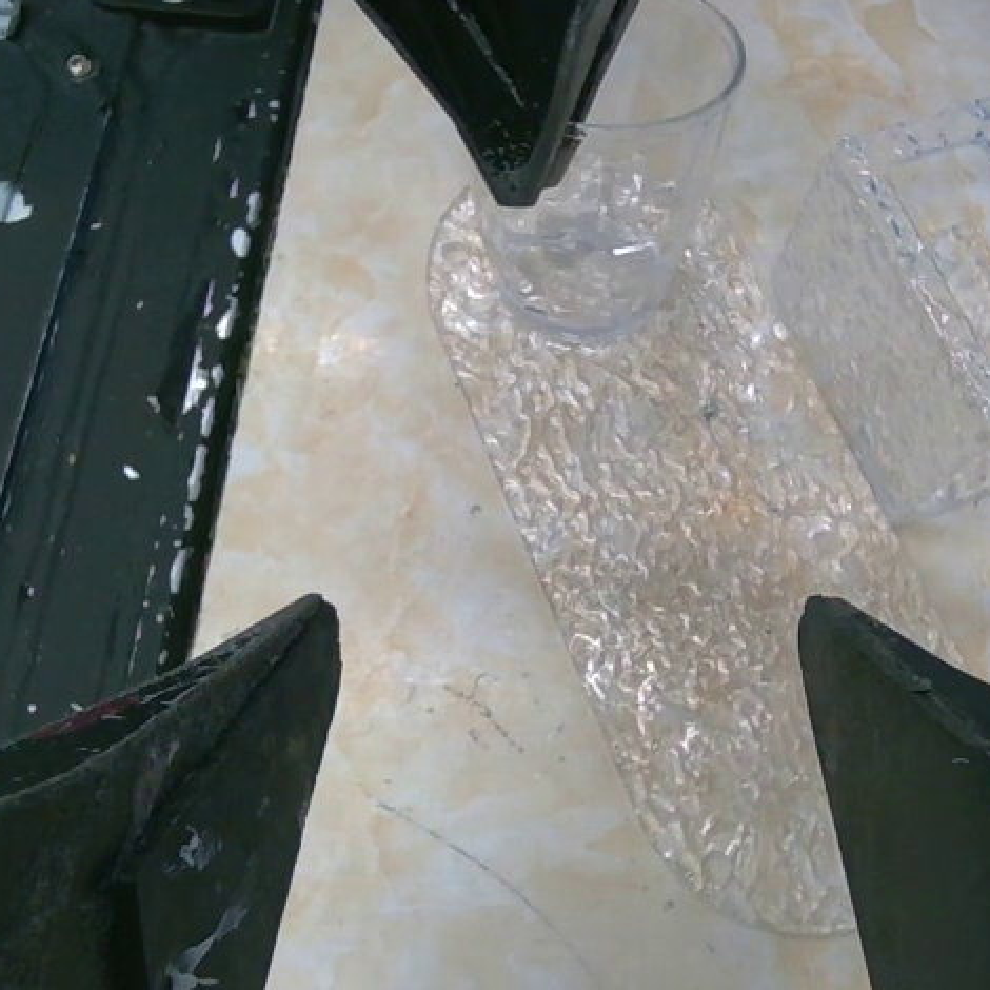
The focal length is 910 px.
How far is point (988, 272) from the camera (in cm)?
25.7
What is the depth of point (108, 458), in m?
0.307
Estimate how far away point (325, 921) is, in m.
0.267
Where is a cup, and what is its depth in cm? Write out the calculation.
Location: (582, 251)
Opposite edges: (510, 310), (741, 45)
Apparent size = sqrt((741 - 510)**2 + (310 - 45)**2) = 352 px
Actual size ~ 11.8 cm
Depth = focal length * actual size / apparent size = 910 * 11.8 / 352 = 30.5 cm
